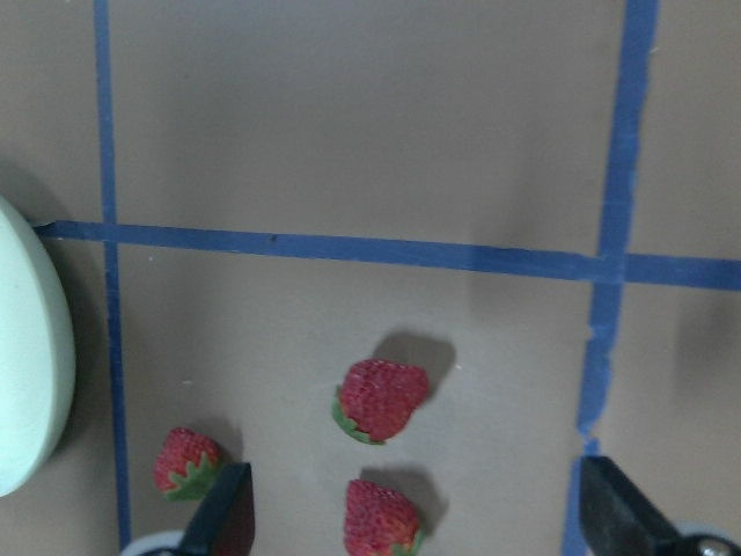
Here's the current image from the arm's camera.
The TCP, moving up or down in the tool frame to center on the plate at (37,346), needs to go 0.4 centimeters up.
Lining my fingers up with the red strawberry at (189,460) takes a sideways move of 9.8 centimeters left.
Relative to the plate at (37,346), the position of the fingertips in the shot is lower.
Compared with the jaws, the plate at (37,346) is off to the left.
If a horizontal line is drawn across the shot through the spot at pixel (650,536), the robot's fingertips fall above it.
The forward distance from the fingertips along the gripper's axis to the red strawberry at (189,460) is 8.6 centimeters.
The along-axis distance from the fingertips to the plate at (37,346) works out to 14.3 centimeters.
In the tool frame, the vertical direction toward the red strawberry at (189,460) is down.
